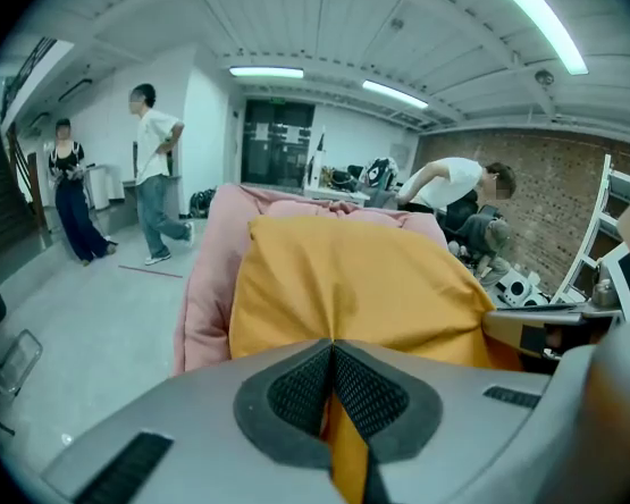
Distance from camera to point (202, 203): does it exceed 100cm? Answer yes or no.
yes
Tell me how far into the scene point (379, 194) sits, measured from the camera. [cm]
165.9cm
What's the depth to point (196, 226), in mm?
2283mm
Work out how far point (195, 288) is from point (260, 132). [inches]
191.0in
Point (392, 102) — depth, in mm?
2859mm
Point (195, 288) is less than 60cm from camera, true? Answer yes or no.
yes
